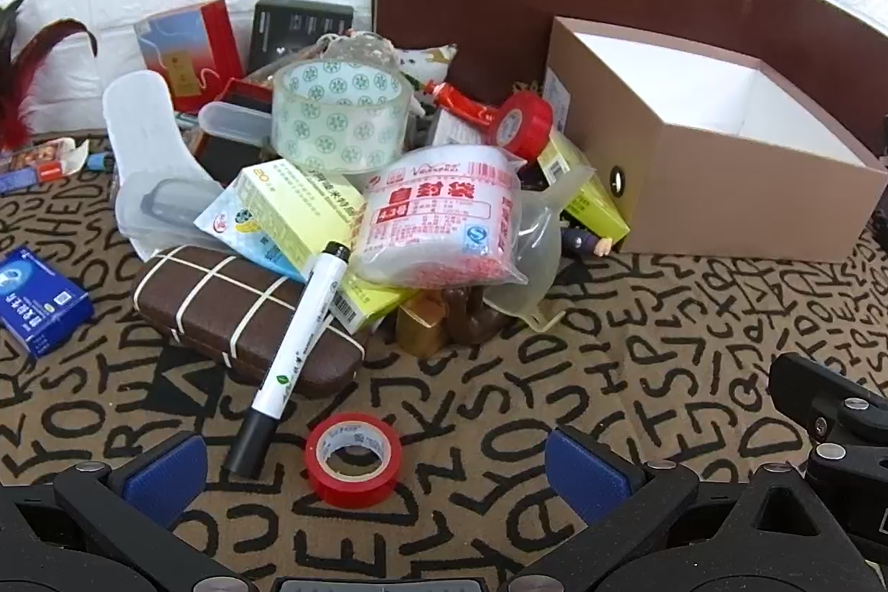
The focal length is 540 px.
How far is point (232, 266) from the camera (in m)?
0.324
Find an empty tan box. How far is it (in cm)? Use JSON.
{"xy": [709, 164], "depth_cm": 33.5}
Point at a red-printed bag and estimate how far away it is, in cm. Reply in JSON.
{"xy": [438, 217], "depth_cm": 28.2}
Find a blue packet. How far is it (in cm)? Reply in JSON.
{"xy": [33, 299], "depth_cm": 32.3}
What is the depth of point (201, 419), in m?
0.284
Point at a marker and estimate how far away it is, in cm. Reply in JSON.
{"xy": [296, 341], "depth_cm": 26.8}
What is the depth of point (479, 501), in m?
0.253
